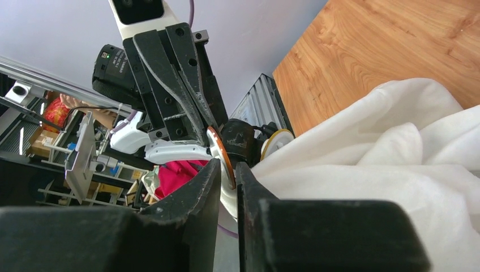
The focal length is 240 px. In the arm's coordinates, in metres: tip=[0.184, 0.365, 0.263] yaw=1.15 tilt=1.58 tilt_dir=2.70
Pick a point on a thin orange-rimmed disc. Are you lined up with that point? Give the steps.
Thin orange-rimmed disc: pixel (219, 148)
Where the gripper would land if lowered vertically: (430, 237)
Offset right in the picture ≈ -0.005 m
Offset up in the picture ≈ 0.013 m
Picture right, in the arm's axes = (cos(yaw), sin(yaw)) = (cos(1.15), sin(1.15)) = (0.408, 0.913)
Picture up, in the arm's axes = (-sin(yaw), cos(yaw)) = (-0.913, 0.408)
Move = offset right * picture right + offset up * picture up = -0.005 * (0.408, 0.913) + 0.013 * (-0.913, 0.408) = (-0.014, 0.001) m
Target = tip + move = (0.184, 0.365) + (-0.014, 0.001) = (0.170, 0.366) m
Length of the move = sqrt((-0.014)^2 + 0.001^2) = 0.014 m
Lined up (within 0.02 m)? 0.014 < 0.02, so yes
